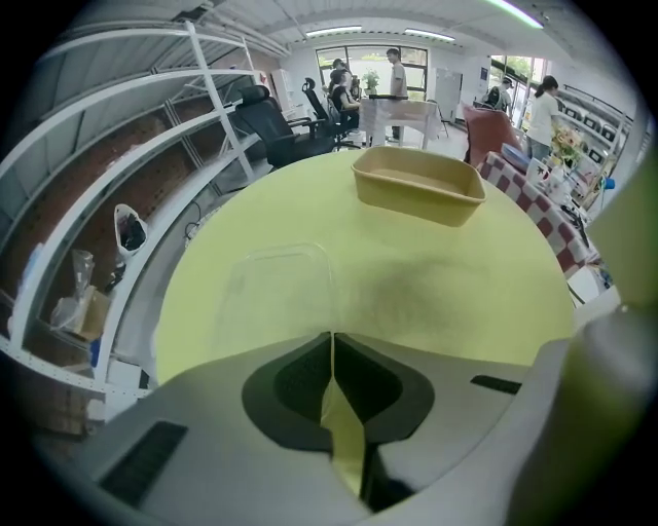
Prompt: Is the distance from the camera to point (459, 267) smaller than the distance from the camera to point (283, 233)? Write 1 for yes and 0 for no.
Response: 1

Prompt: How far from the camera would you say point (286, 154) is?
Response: about 1095mm

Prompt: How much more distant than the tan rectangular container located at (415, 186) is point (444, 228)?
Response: about 22mm

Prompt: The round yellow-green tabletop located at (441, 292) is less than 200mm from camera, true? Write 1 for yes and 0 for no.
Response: 1

